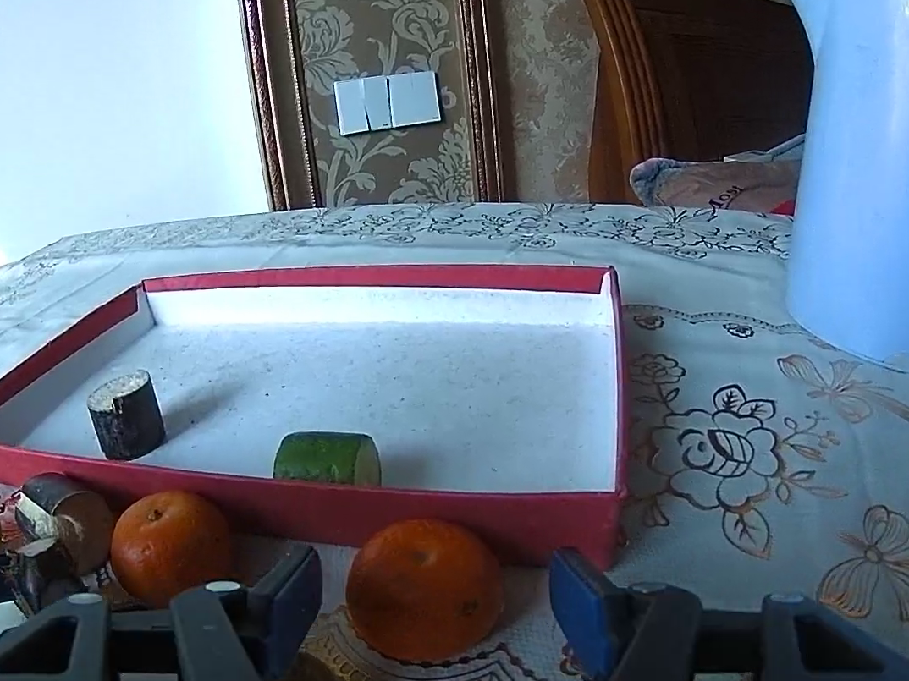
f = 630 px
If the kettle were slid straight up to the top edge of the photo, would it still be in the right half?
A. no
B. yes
B

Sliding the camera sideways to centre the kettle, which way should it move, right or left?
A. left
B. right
B

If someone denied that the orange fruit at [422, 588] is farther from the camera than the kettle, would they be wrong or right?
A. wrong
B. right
B

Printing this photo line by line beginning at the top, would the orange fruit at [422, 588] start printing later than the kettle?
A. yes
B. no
A

